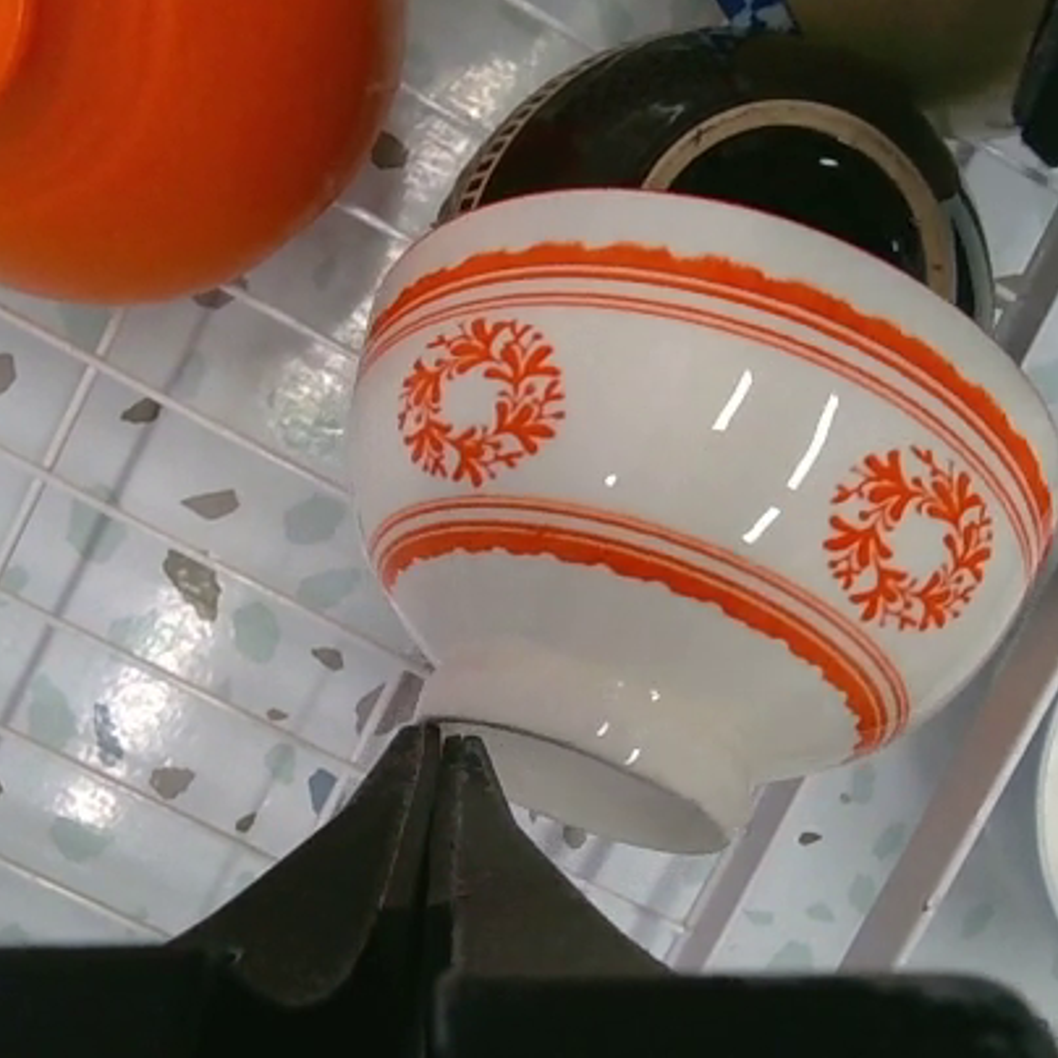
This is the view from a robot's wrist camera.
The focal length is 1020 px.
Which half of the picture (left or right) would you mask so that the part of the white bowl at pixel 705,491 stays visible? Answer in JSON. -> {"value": "left"}
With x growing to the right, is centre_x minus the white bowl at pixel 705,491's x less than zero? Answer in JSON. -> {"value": "yes"}
